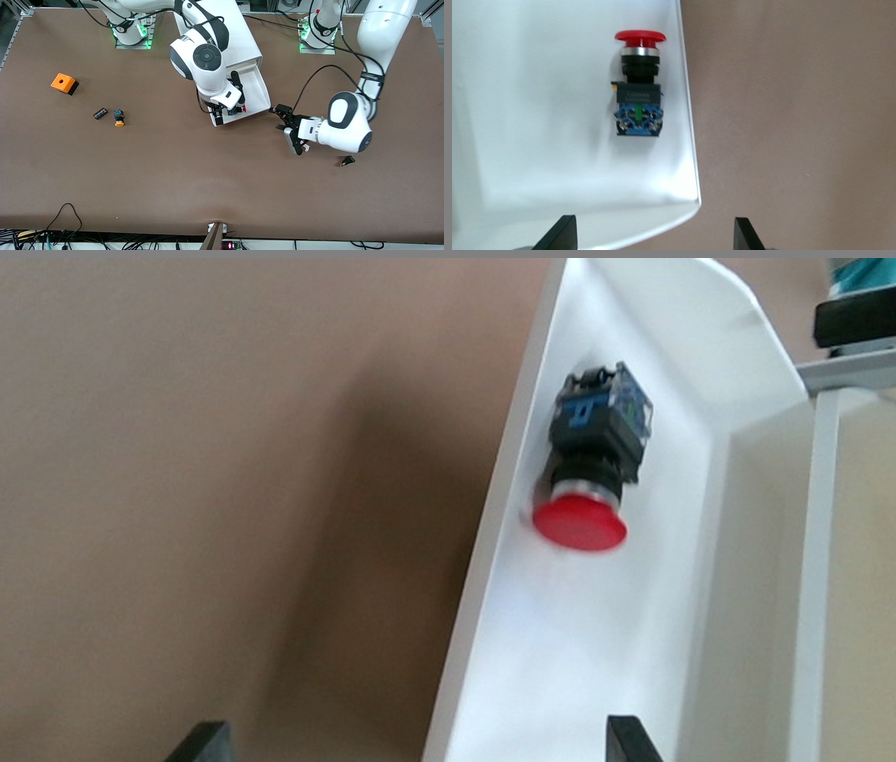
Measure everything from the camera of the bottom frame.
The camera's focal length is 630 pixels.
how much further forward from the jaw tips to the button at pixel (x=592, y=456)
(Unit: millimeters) 125 mm.
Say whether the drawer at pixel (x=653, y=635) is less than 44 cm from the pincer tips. yes
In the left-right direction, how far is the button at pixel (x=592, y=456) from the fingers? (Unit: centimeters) 6.8 cm right.
